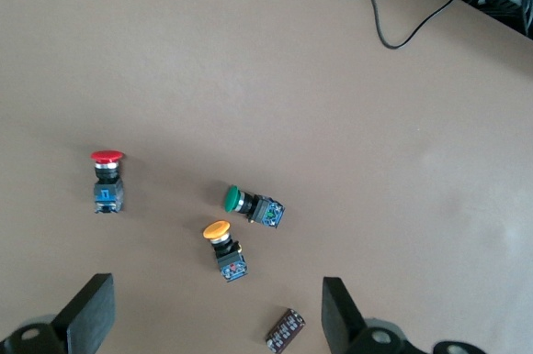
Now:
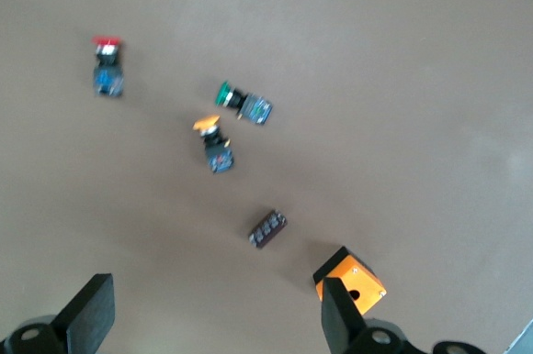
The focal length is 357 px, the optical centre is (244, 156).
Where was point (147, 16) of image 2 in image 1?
[148, 125]
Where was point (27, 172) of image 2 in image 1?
[11, 302]
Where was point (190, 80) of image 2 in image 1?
[196, 186]
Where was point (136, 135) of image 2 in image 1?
[139, 248]
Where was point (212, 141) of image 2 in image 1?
[224, 249]
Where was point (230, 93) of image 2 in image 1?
[240, 198]
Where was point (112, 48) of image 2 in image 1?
[114, 164]
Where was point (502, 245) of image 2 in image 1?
[509, 315]
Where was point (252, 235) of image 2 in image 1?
[270, 340]
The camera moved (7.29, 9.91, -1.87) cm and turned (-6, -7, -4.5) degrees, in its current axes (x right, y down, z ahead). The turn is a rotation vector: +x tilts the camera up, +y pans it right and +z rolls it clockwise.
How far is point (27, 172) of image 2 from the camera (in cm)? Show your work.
Match in image 1: (11, 302)
Lens distortion: small
Without the rotation = (11, 302) rotated by (6, 7, 4.5) degrees = (67, 237)
Shift in y = 237 - 172 = 65 px
Pixels from centre = 237 - 156 = 81 px
Depth = (focal length × move down - pixels from centre × move ahead) / shift = (357 × 9.91 - 81 × (-1.87)) / 65 = (3537.87 - (-151.47)) / 65 = 3689.34 / 65 = 56.8 cm
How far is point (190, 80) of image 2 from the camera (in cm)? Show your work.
Match in image 1: (196, 186)
Lens distortion: small
Without the rotation = (196, 186) rotated by (6, 7, 4.5) degrees = (239, 146)
Shift in y = 146 - 80 = 66 px
Pixels from centre = 146 - 156 = -10 px
Depth = (focal length × move down - pixels from centre × move ahead) / shift = (357 × 9.91 - (-10) × (-1.87)) / 66 = (3537.87 - 18.7) / 66 = 3519.17 / 66 = 53.3 cm
